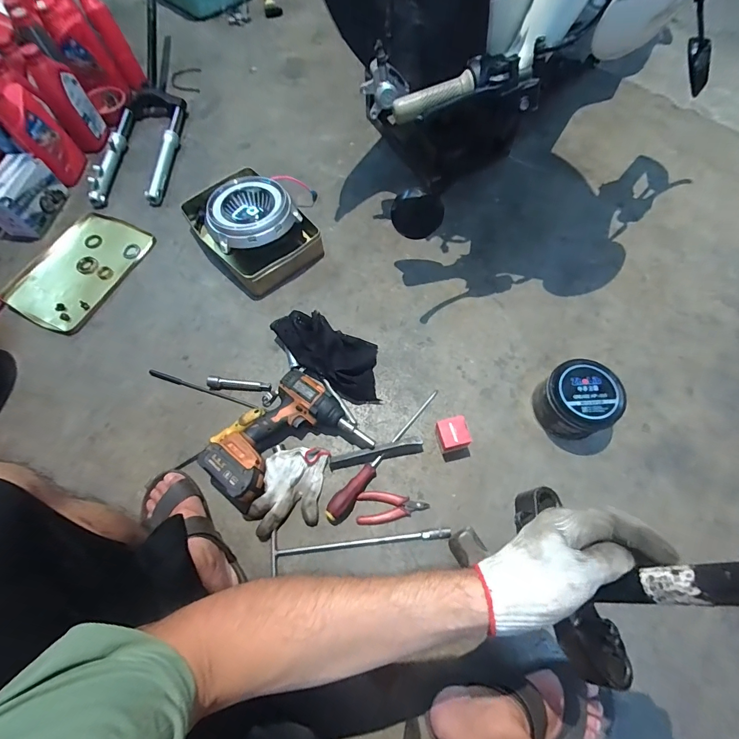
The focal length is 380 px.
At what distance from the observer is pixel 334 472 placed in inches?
27.45

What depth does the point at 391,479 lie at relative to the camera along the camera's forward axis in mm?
688

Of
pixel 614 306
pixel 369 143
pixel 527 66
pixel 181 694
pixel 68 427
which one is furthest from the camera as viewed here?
pixel 369 143

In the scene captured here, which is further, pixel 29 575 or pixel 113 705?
pixel 29 575

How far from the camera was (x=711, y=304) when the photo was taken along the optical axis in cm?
83.2

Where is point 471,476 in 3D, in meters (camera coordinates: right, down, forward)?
(0.185, 0.195, 0.683)

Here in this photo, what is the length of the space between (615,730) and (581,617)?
0.40 meters

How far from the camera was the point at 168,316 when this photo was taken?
0.84 metres

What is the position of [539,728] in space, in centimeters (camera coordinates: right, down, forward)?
(21.7, 46.0, 48.2)

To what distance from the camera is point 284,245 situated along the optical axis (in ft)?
2.83

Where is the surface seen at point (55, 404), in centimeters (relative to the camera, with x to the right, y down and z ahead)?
(-62.8, 7.0, 75.3)

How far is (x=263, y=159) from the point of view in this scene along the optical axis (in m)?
1.03

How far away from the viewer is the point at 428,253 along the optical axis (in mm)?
920

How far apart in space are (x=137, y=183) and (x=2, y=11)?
2.036 feet

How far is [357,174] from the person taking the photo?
1.02 metres

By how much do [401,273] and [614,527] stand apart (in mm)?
694

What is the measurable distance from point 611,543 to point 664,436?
1.815 feet

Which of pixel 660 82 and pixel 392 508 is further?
pixel 660 82

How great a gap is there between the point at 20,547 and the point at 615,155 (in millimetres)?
1410

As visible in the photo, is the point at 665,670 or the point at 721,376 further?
the point at 721,376

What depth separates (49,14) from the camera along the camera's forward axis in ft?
3.30

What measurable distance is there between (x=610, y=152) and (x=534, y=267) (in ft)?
1.60

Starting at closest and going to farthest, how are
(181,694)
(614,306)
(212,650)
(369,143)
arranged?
(181,694)
(212,650)
(614,306)
(369,143)
